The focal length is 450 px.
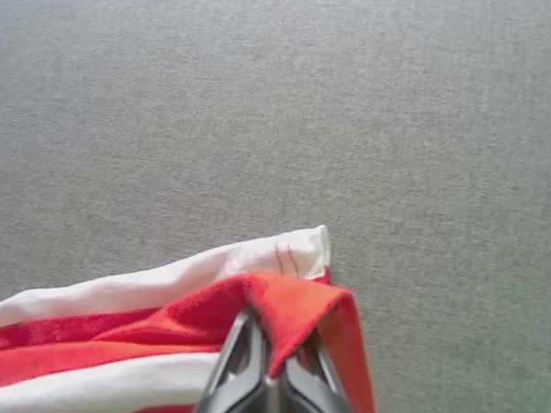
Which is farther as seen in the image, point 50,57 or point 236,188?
point 50,57

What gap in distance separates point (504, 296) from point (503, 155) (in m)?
0.06

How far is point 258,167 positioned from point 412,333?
10.0 centimetres

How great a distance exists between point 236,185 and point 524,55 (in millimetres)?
150

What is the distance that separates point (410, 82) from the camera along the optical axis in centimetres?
22.2

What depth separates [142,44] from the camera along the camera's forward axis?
263 millimetres

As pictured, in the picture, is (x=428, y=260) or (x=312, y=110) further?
(x=312, y=110)

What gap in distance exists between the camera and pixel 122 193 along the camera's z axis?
22.1 cm

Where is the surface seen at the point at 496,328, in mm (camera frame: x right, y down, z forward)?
(84, 46, 170)

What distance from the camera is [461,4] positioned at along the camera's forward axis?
0.24m

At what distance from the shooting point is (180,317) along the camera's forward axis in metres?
0.14

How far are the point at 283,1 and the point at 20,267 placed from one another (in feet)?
0.66

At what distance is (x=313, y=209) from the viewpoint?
200mm

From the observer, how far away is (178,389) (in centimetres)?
11.8

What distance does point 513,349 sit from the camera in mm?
166

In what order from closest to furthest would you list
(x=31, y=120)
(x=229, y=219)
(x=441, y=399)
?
(x=441, y=399) < (x=229, y=219) < (x=31, y=120)

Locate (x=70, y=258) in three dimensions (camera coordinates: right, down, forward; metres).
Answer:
(-0.098, 0.025, 0.212)

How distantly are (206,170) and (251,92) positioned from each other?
48 mm

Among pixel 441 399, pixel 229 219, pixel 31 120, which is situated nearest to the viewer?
pixel 441 399

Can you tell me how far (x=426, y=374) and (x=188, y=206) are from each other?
0.12 m

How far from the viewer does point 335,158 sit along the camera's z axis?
0.21 meters

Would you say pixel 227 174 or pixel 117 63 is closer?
pixel 227 174

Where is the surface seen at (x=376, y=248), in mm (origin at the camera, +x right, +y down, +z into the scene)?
(42, 18, 189)
